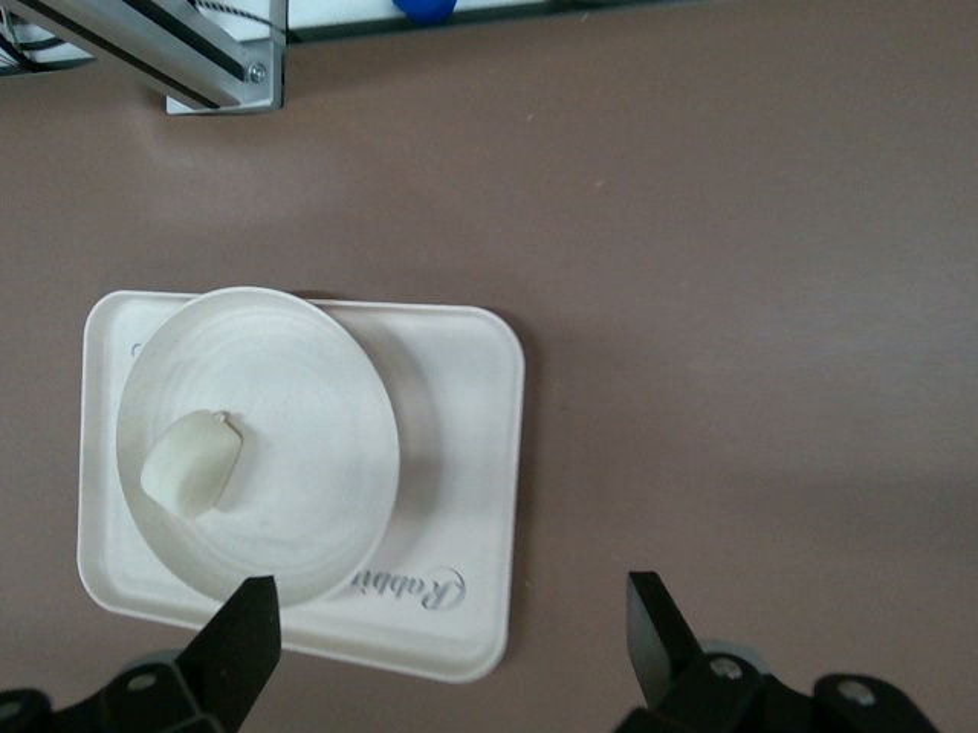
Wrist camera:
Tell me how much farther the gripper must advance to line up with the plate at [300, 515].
21.0 centimeters
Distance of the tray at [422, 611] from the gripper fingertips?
21.8 centimeters
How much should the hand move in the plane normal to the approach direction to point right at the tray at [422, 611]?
left 3.0 centimeters / down 11.1 centimeters
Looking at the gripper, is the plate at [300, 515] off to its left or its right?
left
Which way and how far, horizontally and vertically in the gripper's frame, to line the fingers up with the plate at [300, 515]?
left 11.0 centimeters / down 5.9 centimeters
